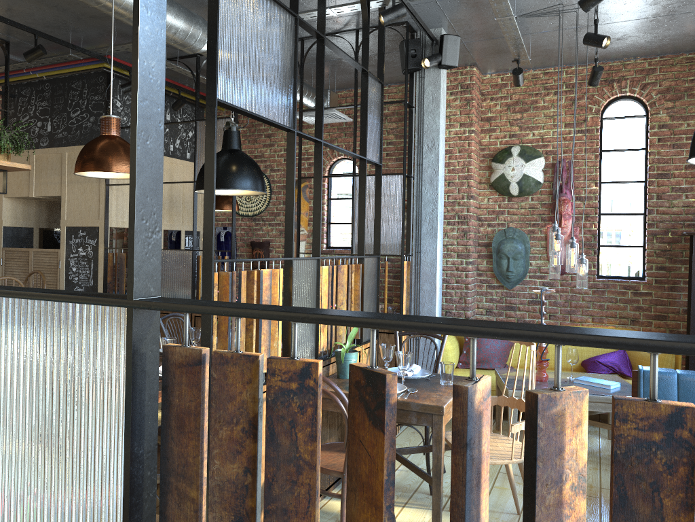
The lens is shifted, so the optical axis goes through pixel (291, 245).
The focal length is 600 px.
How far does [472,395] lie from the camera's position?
541 mm

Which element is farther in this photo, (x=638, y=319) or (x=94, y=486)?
(x=638, y=319)

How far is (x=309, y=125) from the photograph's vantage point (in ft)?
23.6

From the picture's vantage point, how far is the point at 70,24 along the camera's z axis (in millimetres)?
5061

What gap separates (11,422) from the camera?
2.74 feet

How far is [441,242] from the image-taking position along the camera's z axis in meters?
5.11

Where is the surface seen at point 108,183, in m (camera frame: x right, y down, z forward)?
(-1.93, -0.66, 6.35)

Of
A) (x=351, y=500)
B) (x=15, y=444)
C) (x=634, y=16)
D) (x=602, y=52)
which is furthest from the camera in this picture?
(x=602, y=52)

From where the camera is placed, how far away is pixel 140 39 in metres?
0.72

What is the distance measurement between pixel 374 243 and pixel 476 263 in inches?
89.8

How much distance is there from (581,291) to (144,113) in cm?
598

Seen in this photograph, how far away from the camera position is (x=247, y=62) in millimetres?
2696

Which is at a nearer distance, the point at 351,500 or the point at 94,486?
the point at 351,500

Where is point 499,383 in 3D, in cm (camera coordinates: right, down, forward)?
(165, 109, 472)

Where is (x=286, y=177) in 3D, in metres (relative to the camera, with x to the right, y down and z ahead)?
(-0.02, -0.35, 3.12)

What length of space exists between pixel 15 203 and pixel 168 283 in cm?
260

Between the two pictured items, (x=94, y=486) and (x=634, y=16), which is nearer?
(x=94, y=486)

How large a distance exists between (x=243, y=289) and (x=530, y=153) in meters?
4.31

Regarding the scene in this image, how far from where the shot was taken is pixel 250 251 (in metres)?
7.57

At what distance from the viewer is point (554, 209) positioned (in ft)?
19.4

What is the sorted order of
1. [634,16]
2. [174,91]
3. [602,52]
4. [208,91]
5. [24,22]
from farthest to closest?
[174,91]
[602,52]
[24,22]
[634,16]
[208,91]

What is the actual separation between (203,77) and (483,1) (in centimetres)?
287

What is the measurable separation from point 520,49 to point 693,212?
2.22m
